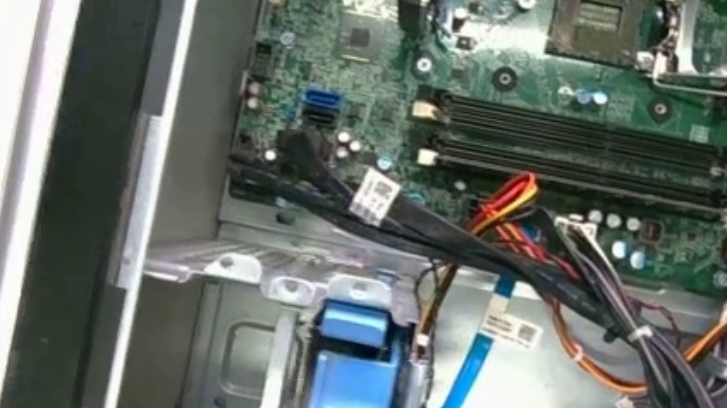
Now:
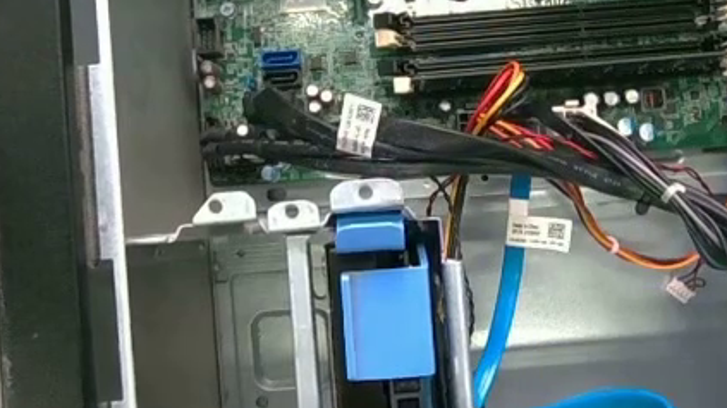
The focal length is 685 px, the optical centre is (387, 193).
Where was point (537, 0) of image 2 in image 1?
[571, 110]
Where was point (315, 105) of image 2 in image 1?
[342, 151]
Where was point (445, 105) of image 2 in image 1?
[461, 185]
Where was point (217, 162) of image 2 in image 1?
[239, 180]
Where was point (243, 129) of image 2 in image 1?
[271, 155]
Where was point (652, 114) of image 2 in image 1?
[647, 245]
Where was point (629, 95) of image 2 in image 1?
[631, 222]
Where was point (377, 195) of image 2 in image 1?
[369, 293]
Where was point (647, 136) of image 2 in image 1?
[636, 264]
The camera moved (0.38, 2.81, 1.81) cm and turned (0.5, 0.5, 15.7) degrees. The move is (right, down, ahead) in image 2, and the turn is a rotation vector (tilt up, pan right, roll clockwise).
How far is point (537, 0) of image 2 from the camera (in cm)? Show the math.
Same point in image 1: (571, 110)
Lens distortion: small
With the camera's turn undone = (571, 110) rotated by (-0.5, -0.5, -15.7) degrees = (536, 70)
Disparity in y = 70 - 0 = 70 px
Pixels from centre = 70 - 193 = -123 px
Depth = (focal length * move down - pixels from centre * move ahead) / disparity = (685 * 2.81 - (-123) * 1.81) / 70 = (1924.85 - (-222.63)) / 70 = 2147.48 / 70 = 30.7 cm
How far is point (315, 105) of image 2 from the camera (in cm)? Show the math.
Same point in image 1: (342, 151)
Lens distortion: small
With the camera's turn undone = (342, 151) rotated by (-0.5, -0.5, -15.7) degrees = (327, 171)
Disparity in y = 171 - 105 = 66 px
Pixels from centre = 171 - 193 = -22 px
Depth = (focal length * move down - pixels from centre * move ahead) / disparity = (685 * 2.81 - (-22) * 1.81) / 66 = (1924.85 - (-39.82)) / 66 = 1964.67 / 66 = 29.8 cm
